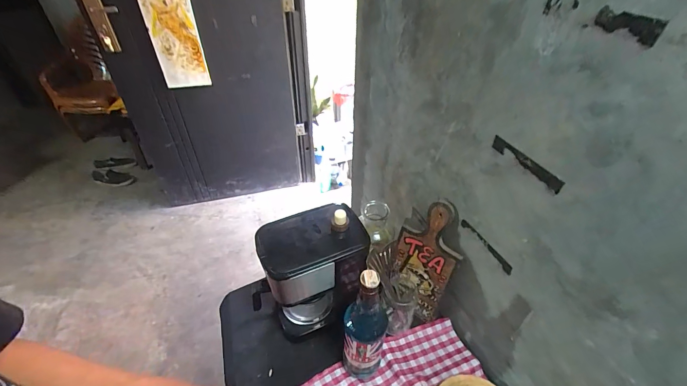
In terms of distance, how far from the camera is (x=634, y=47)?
0.309 meters

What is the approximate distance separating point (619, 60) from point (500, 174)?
0.211 metres

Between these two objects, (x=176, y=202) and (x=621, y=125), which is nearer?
(x=621, y=125)

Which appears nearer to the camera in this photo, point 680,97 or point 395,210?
point 680,97

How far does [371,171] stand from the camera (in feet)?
3.331

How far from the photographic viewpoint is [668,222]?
0.317 metres

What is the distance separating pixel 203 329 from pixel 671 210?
160.3 centimetres

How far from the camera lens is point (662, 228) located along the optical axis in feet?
1.058

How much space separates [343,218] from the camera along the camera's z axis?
594 mm

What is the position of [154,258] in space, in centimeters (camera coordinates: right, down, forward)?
(-105.0, 36.3, 177.2)

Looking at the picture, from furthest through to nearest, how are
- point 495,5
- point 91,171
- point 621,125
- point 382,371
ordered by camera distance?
point 91,171 → point 382,371 → point 495,5 → point 621,125

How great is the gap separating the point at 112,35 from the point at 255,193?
1.181 m

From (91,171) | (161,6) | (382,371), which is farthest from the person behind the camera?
(91,171)

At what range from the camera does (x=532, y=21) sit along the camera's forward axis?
15.62 inches

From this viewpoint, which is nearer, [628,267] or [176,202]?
[628,267]

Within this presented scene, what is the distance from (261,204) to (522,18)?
2067 mm

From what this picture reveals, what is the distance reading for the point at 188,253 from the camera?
6.002ft

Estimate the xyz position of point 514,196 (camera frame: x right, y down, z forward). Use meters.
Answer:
(0.259, 0.005, 0.484)

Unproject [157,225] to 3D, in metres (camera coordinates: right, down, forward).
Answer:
(-1.113, 0.193, 1.908)

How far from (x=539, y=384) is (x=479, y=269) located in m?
0.204

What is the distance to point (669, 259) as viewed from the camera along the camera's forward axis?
323mm

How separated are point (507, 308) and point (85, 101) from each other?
273.0cm

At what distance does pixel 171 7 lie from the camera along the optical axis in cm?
130.8
